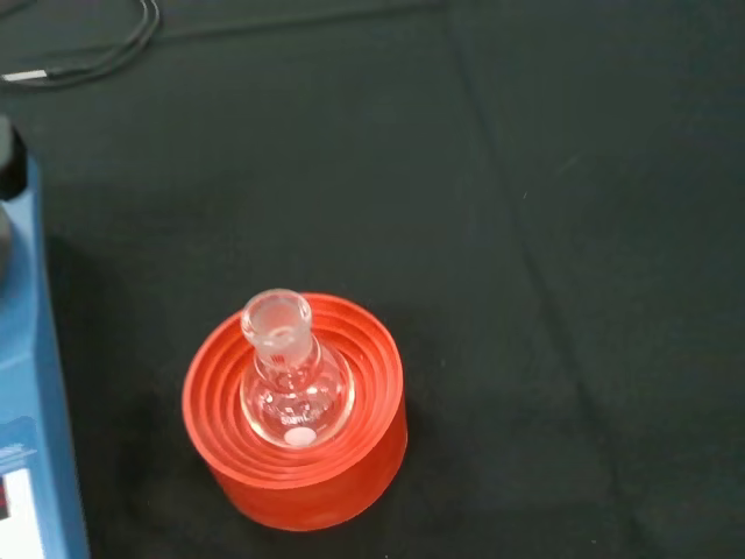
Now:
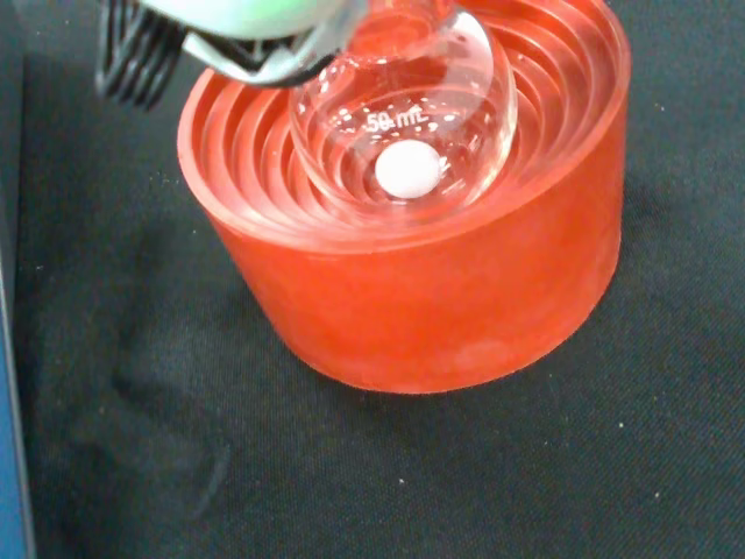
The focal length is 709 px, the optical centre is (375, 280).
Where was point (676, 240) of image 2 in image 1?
[434, 453]
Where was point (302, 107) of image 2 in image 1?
[249, 386]
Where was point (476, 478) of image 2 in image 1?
out of view
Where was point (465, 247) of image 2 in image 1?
[318, 485]
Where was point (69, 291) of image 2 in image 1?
[94, 439]
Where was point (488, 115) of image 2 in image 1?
[339, 405]
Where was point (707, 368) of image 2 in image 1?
[431, 530]
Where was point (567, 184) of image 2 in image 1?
[366, 459]
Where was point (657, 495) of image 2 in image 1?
out of view
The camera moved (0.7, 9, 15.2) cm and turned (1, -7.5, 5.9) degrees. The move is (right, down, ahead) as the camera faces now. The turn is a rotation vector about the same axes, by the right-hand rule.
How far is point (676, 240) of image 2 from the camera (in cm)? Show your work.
Same point in image 1: (434, 453)
Lens distortion: small
With the camera's turn undone = (434, 453) rotated by (-1, 7.5, -5.9) degrees = (548, 458)
Parallax in y = 458 - 240 = 218 px
Pixels from centre = 458 - 280 = 178 px
Depth = (focal length * move down - pixels from centre * move ahead) / parallax = (709 * 9 - 178 * 15.2) / 218 = (6381 - 2705.6) / 218 = 3675.4 / 218 = 16.9 cm
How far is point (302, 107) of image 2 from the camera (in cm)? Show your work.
Same point in image 1: (249, 386)
Lens distortion: small
With the camera's turn undone = (249, 386) rotated by (-1, 7.5, -5.9) degrees = (355, 405)
Parallax in y = 405 - 107 = 298 px
Pixels from centre = 405 - 280 = 125 px
Depth = (focal length * move down - pixels from centre * move ahead) / parallax = (709 * 9 - 125 * 15.2) / 298 = (6381 - 1900) / 298 = 4481 / 298 = 15.0 cm
